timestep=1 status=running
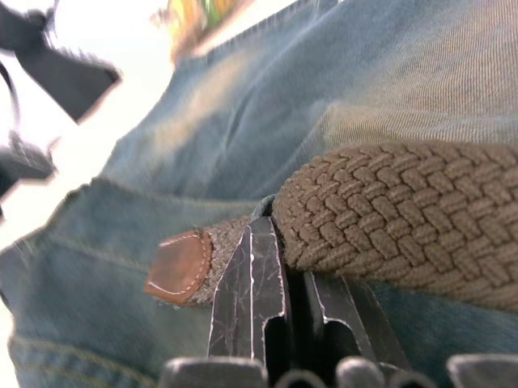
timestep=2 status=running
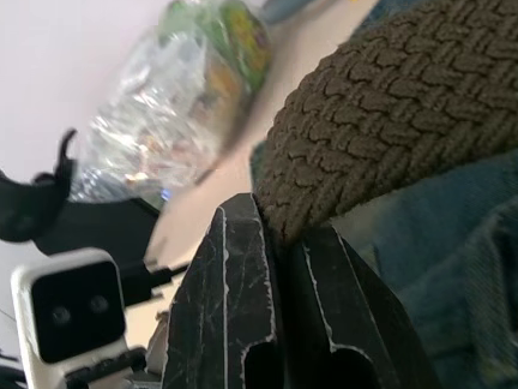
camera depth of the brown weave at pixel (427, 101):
7.0 centimeters.
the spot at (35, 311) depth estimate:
20.3 centimeters.
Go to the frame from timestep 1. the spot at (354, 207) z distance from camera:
6.3 centimeters.
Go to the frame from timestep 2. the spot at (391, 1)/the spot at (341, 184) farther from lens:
The spot at (391, 1).
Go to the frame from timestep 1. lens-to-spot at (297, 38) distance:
25.1 centimeters.
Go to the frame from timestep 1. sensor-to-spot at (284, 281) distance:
6.2 centimeters.
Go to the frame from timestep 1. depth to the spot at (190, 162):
23.4 centimeters.
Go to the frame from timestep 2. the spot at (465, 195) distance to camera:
21.2 centimeters.
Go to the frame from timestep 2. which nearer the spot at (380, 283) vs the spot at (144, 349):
The spot at (380, 283).
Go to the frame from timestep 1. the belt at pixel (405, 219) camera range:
5.9 centimeters.
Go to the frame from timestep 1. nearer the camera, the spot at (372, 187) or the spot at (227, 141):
The spot at (372, 187).
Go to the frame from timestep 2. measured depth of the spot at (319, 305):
6.5 centimeters.
